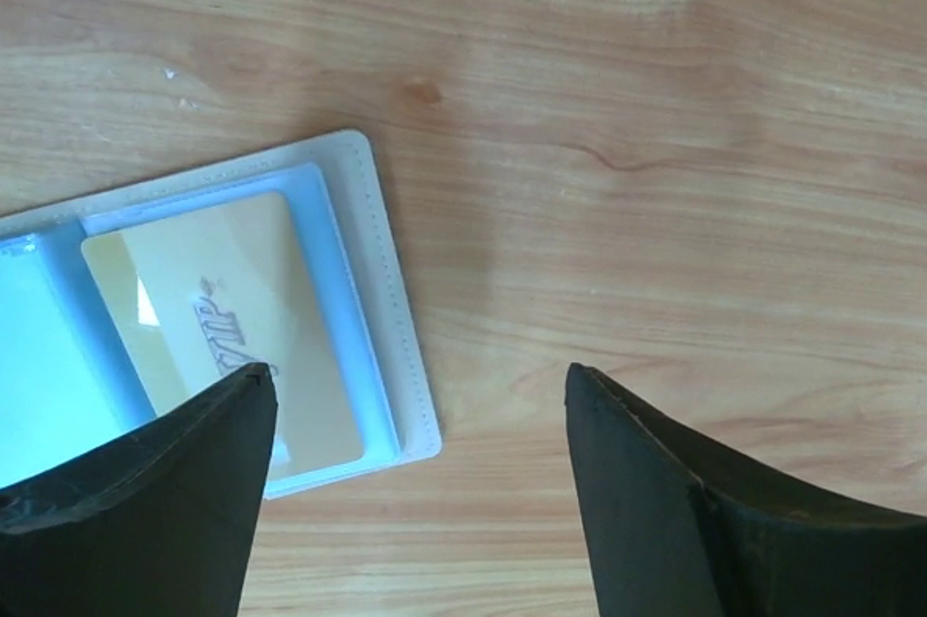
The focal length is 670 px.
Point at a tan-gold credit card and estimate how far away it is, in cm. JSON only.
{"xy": [204, 280], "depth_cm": 18.2}
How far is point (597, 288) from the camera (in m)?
0.205
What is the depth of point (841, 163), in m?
0.200
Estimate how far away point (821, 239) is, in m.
0.210
